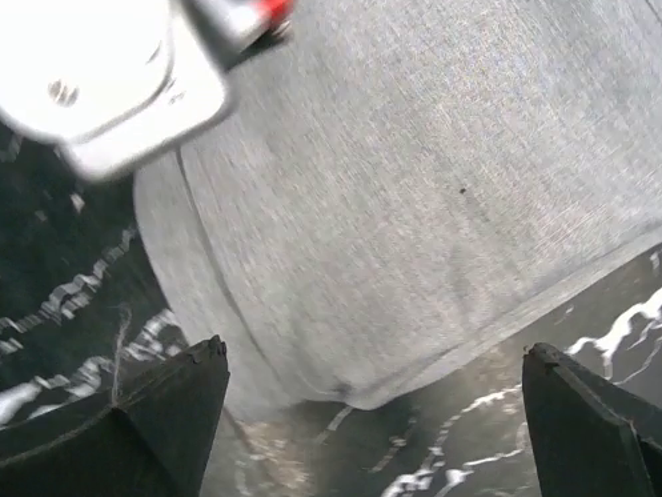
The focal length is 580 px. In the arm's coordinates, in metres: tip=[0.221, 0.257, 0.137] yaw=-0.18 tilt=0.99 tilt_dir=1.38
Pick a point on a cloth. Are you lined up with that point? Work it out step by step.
Cloth: at (492, 127)
Going straight down, the gripper lands at: (375, 352)
Error right in the picture ≈ 0.057 m
Error up in the picture ≈ 0.110 m
Picture right, in the arm's axes = (cos(yaw), sin(yaw)) = (cos(-0.18), sin(-0.18)) = (0.984, -0.179)
Picture up, in the arm's axes = (-sin(yaw), cos(yaw)) = (0.179, 0.984)
Move = error right * picture right + error up * picture up = 0.057 * (0.984, -0.179) + 0.110 * (0.179, 0.984) = (0.076, 0.098) m
New position = tip + move = (0.221, 0.257) + (0.076, 0.098) = (0.297, 0.355) m
Length of the move = sqrt(0.076^2 + 0.098^2) = 0.124 m
Lined up (within 0.02 m)? 0.124 >= 0.02, so no
